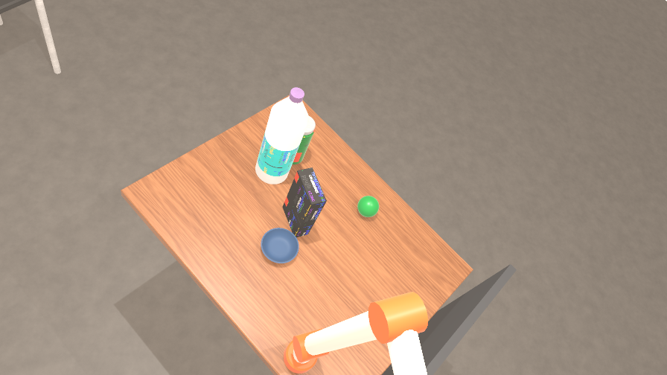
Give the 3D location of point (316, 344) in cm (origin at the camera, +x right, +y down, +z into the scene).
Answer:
(-3.0, 28.5, 89.1)

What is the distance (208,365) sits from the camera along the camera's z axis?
181.4 centimetres

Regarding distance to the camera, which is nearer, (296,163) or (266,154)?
(266,154)

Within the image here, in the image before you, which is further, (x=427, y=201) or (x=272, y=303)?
(x=427, y=201)

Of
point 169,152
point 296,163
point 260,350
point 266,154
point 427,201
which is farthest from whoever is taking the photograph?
point 427,201

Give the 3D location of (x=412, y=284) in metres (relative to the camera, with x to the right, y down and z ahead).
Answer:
(0.201, 0.246, 1.248)

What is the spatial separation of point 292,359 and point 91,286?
3.742ft

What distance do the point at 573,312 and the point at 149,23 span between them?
2.576 m

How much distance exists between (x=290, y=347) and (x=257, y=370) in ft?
2.940

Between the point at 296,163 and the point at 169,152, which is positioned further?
the point at 169,152

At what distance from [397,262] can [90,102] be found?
1686 millimetres

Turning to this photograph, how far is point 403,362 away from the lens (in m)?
0.609

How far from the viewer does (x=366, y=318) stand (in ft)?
2.243

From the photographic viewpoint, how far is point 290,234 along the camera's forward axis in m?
1.202

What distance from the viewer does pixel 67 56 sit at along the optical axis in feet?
7.597

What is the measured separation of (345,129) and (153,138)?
0.943m

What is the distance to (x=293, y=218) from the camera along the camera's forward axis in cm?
119.5

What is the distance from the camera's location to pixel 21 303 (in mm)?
1744

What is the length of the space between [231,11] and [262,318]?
84.36 inches

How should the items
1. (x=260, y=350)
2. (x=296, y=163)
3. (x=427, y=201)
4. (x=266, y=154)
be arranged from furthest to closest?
1. (x=427, y=201)
2. (x=296, y=163)
3. (x=266, y=154)
4. (x=260, y=350)

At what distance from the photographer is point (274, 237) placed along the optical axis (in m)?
1.200

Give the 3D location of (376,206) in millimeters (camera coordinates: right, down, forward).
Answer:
(111, 49, 1274)

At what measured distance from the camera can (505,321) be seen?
2.258m
